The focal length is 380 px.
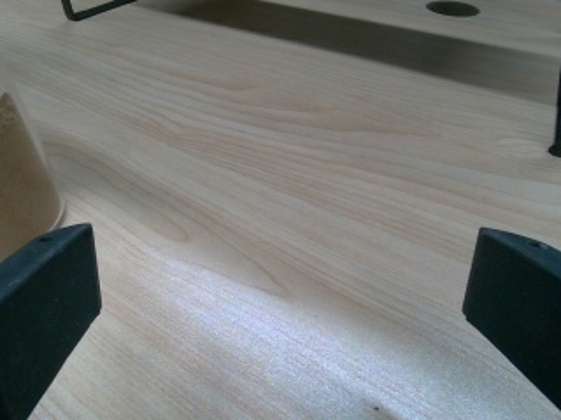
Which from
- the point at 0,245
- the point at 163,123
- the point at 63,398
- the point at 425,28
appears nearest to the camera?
the point at 63,398

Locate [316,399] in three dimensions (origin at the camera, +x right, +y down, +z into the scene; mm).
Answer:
(11, 59, 120)

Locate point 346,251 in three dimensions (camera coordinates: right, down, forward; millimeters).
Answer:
(27, 17, 163)

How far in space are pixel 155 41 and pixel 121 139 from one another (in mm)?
152

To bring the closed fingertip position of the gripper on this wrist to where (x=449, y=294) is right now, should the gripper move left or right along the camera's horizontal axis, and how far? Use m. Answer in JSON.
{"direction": "right", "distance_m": 0.065}

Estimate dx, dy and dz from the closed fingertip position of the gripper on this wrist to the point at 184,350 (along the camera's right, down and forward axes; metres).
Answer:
(-0.032, 0.042, 0.016)

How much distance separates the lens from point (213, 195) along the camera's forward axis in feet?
0.608

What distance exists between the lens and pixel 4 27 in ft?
1.153

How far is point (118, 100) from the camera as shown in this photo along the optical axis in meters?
0.250

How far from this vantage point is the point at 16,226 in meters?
0.144

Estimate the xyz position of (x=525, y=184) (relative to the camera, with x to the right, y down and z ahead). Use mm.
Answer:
(119, -12, 197)

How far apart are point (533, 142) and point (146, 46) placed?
0.290 metres

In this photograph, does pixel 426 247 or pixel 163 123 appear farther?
pixel 163 123

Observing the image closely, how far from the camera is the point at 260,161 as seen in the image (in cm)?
20.5

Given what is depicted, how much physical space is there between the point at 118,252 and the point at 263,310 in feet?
0.222

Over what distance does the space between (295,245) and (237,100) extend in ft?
0.424

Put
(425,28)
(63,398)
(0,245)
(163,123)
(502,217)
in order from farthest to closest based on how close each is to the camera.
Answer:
(425,28)
(163,123)
(502,217)
(0,245)
(63,398)

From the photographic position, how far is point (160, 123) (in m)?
0.231

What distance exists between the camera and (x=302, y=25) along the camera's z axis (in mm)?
352

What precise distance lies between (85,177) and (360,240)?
14.2 centimetres

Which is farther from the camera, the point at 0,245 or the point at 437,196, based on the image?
the point at 437,196

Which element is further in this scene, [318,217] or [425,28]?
[425,28]

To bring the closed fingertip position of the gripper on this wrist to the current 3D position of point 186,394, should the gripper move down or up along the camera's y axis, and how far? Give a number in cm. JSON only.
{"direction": "down", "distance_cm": 5.2}

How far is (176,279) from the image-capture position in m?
0.150

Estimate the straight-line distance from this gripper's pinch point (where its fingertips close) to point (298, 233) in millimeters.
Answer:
57

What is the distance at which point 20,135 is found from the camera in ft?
0.445

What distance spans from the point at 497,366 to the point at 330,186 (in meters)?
0.099
